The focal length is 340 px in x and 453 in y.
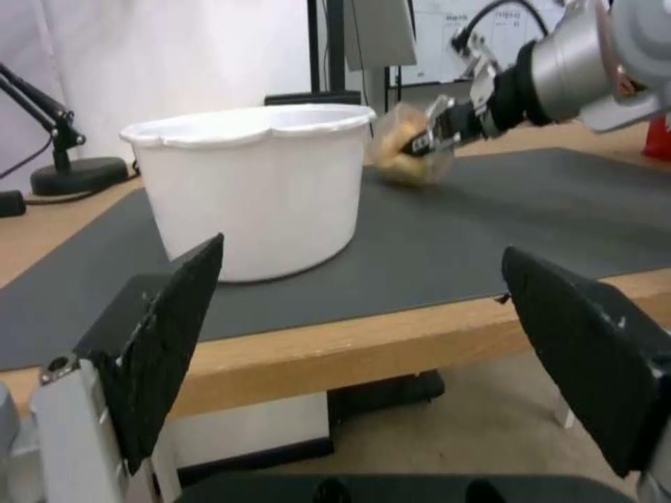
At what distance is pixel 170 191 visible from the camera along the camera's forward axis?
0.839 ft

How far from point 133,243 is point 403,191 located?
0.340 meters

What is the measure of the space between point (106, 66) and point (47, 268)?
55.2cm

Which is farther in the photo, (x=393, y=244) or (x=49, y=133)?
(x=49, y=133)

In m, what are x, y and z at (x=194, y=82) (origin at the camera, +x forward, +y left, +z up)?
(0.762, 0.321, 0.288)

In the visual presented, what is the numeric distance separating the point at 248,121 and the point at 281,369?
0.291 m

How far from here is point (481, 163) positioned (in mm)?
592

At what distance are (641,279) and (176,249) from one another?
0.383 m

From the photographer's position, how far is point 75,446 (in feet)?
0.208

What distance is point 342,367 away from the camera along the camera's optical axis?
0.233 m

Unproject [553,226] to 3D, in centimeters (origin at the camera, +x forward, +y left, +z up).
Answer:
(35.6, -23.1, 2.0)

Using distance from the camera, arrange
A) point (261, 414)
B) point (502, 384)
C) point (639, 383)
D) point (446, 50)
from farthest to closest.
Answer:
1. point (446, 50)
2. point (502, 384)
3. point (261, 414)
4. point (639, 383)

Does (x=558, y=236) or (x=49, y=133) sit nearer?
(x=558, y=236)

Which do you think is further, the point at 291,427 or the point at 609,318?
the point at 291,427

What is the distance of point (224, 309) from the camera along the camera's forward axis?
0.864 feet

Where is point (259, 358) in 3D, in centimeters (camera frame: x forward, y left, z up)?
(22.6, 5.1, -5.3)

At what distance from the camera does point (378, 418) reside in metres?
1.218

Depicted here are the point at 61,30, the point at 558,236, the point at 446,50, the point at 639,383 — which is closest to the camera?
the point at 639,383

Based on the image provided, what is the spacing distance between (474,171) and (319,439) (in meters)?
0.833

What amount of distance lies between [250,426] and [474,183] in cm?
88.3

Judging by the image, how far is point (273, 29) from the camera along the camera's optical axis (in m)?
0.762

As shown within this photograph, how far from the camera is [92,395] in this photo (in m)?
0.071

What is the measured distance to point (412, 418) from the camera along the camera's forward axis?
1.212 metres
